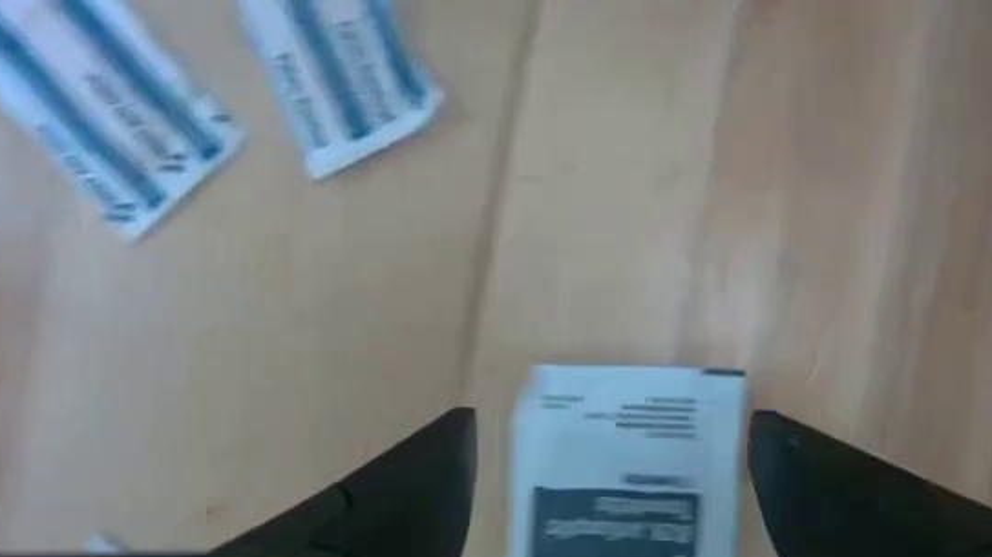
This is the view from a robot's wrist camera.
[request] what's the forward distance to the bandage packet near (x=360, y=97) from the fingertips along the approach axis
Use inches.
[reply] ~1.7 in.
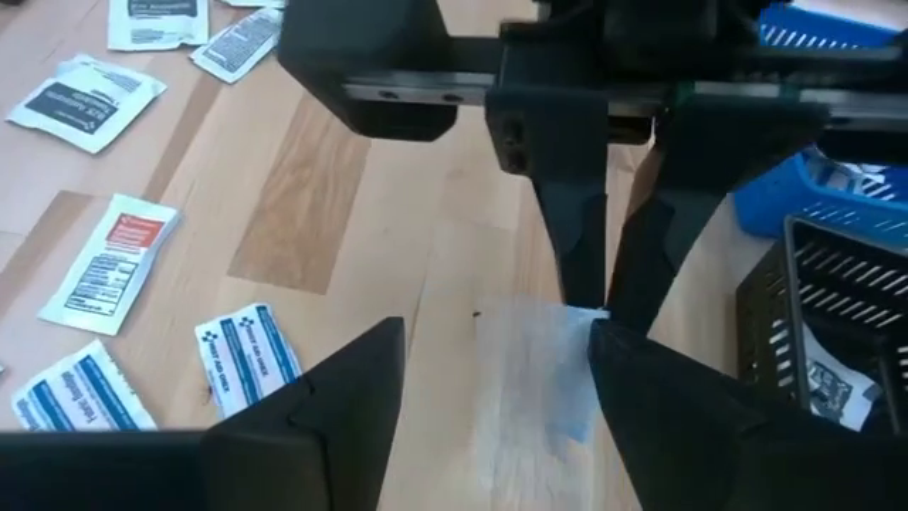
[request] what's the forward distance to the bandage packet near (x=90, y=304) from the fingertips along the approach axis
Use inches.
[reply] ~3.1 in.
